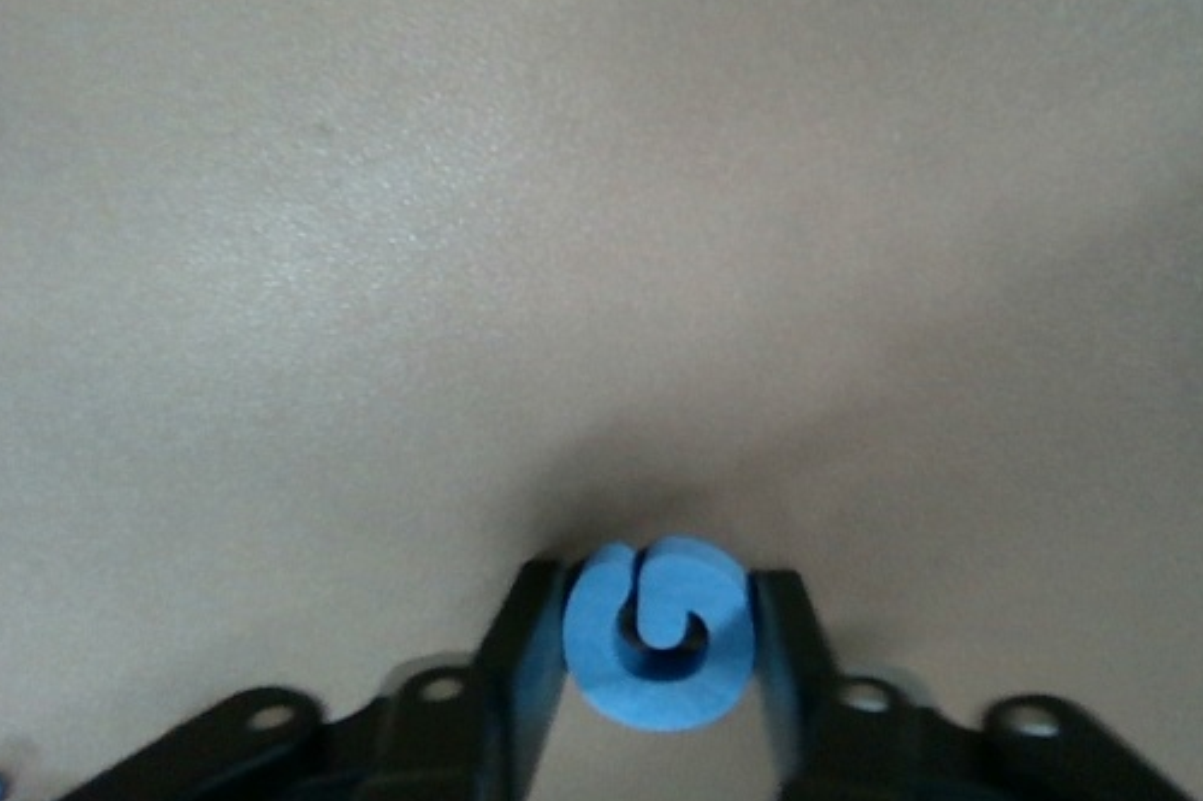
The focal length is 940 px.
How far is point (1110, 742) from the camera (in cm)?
10.6
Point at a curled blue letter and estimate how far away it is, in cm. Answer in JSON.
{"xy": [662, 636], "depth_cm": 14.8}
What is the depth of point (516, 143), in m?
0.143
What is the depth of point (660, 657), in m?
0.154
